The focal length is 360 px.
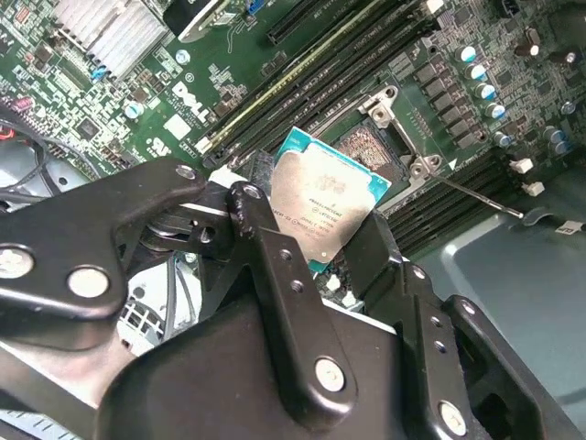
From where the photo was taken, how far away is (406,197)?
10.00 inches

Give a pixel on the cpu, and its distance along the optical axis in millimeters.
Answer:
(320, 205), 143 millimeters

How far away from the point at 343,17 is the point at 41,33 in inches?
6.75

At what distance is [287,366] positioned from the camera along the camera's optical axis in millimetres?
62

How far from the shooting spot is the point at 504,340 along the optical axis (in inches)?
4.11

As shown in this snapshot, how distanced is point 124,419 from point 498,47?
249mm

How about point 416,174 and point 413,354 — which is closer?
point 413,354

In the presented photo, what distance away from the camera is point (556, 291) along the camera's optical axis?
197 millimetres

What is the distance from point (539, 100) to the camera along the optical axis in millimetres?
223

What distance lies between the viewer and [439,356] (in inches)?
3.22

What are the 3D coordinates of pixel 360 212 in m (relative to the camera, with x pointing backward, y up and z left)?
(-0.144, 0.002, -0.027)

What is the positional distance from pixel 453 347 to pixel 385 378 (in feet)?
0.07

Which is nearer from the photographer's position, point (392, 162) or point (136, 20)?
point (136, 20)

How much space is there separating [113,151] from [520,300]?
0.27 metres

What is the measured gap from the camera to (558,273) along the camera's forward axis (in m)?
0.20

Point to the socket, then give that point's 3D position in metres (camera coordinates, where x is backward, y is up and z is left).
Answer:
(371,151), at (-0.234, 0.043, -0.051)

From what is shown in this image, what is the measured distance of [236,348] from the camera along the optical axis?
6.6cm

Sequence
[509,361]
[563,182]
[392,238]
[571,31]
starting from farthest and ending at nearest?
[563,182] > [571,31] > [392,238] > [509,361]

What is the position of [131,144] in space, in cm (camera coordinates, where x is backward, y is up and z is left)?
(-23.6, 4.8, 10.5)
